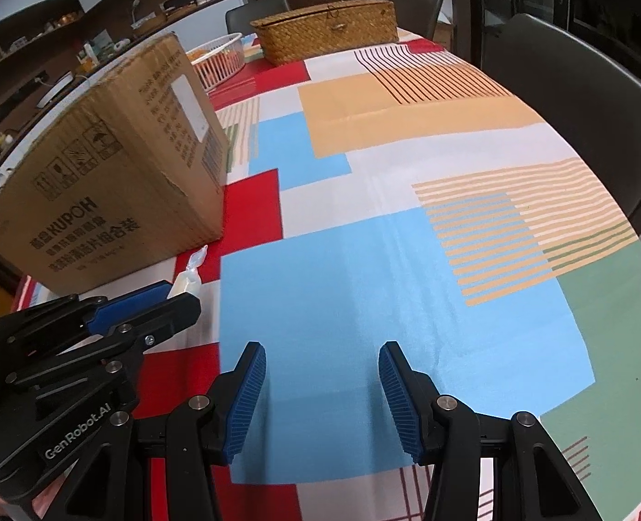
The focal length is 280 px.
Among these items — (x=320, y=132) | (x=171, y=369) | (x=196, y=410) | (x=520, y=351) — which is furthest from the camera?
(x=320, y=132)

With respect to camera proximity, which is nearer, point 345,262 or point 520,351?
point 520,351

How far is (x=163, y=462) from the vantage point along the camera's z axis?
0.126m

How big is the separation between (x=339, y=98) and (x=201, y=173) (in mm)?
200

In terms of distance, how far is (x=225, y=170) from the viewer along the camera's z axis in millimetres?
253

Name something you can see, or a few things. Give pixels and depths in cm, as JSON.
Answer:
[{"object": "woven wicker box", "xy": [327, 30], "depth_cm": 37.6}, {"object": "candy", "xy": [187, 277], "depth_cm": 14.7}, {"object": "white fruit basket", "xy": [222, 57], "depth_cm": 40.7}]

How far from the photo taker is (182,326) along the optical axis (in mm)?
130

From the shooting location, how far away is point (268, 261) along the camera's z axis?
7.51 inches

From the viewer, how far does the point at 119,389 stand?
7.3 cm

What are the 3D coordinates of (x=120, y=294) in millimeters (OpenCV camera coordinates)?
(-183, 28, 210)

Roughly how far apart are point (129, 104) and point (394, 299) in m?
0.185

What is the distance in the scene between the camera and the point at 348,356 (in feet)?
0.478

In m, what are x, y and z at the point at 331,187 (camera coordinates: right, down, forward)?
(0.009, -0.057, 0.216)

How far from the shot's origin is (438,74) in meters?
0.304

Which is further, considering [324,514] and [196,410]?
[324,514]

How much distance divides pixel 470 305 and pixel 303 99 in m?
0.305

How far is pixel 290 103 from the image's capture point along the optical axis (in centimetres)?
31.7
